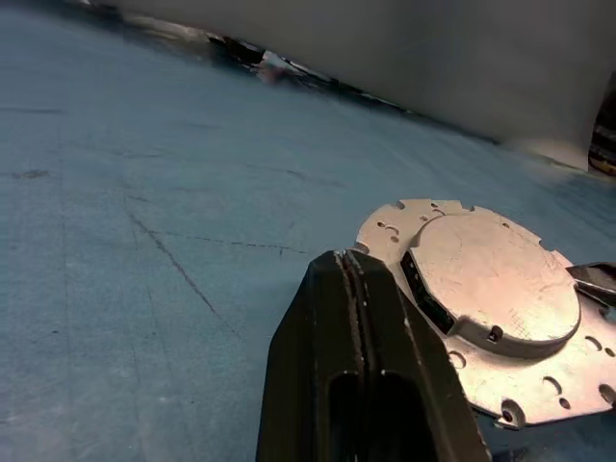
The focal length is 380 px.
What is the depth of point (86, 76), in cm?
26.8
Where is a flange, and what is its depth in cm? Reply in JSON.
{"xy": [531, 344], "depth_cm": 9.0}
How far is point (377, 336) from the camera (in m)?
0.065
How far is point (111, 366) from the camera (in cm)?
10.6
